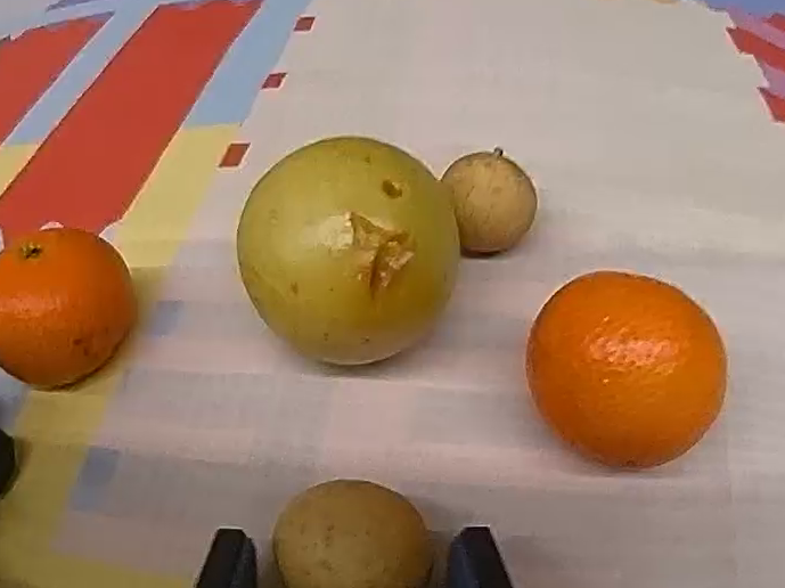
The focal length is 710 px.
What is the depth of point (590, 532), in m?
0.130
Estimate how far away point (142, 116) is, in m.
0.249
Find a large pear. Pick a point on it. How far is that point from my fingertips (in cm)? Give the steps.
Where the fingertips would meet: at (357, 554), depth ≈ 12.9 cm
Large pear: at (348, 248), depth ≈ 13.0 cm
Ahead = object depth − fingertip depth = 13.0 − 12.9 = 0.1 cm
Right of the fingertips ≈ -0.2 cm
Down from the fingertips ≈ -5.7 cm
Distance = √(ahead² + right² + down²) = √(0.1² + (-0.2)² + (-5.7)²) = 5.7 cm
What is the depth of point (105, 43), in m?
0.302
